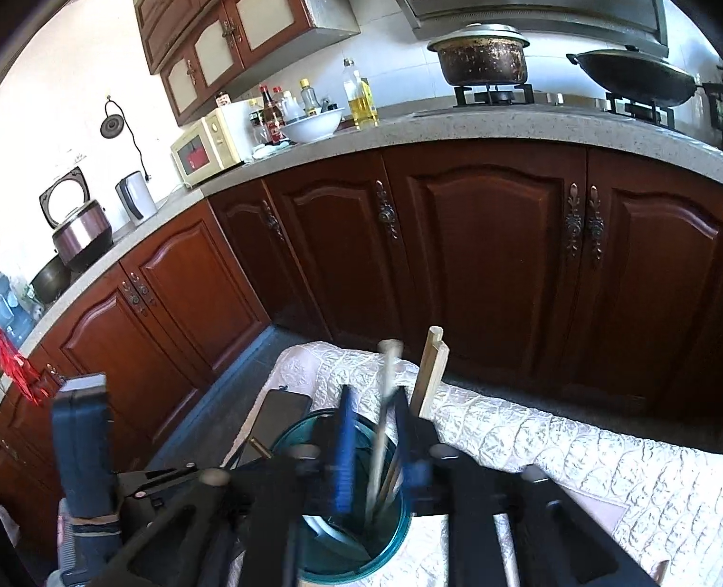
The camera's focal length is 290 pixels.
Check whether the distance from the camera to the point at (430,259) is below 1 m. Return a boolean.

True

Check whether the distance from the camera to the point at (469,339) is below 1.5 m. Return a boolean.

True

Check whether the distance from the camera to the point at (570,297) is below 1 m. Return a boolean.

True

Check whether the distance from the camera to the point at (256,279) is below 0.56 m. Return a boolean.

False

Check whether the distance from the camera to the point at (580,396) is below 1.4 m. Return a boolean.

True

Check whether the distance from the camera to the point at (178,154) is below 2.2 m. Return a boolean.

True

